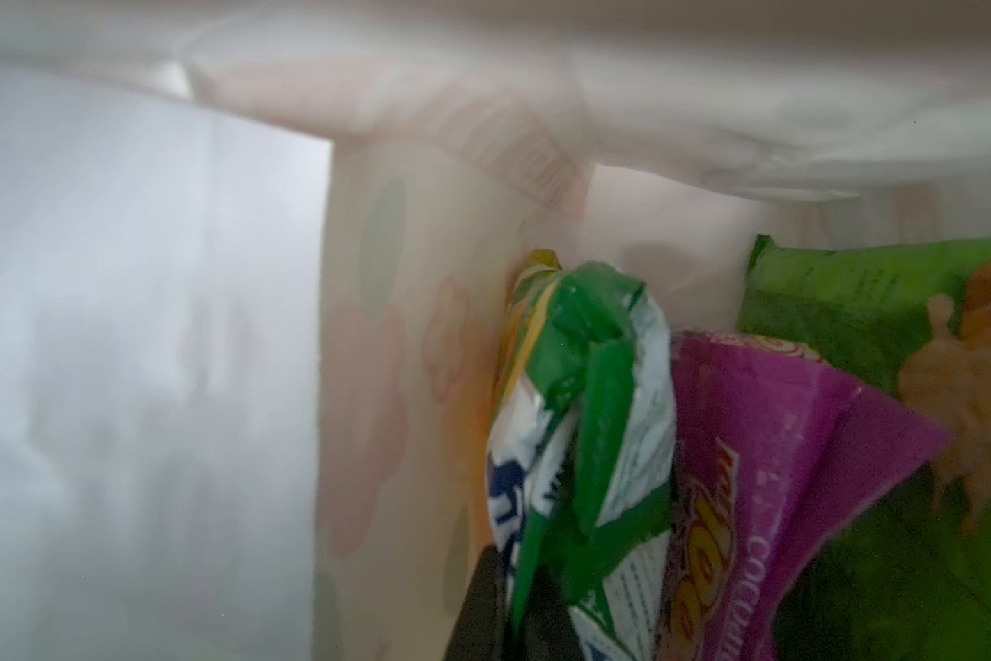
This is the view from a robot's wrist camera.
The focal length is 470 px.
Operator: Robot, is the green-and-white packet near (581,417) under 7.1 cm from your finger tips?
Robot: yep
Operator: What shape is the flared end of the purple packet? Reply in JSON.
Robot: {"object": "flared end of purple packet", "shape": "roughly triangular"}
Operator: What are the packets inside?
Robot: A pale bag or lined container
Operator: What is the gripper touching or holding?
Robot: The dark gripper tip appears to be at the green-and-white packet.
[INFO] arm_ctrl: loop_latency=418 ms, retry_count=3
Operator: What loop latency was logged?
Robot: 418 ms
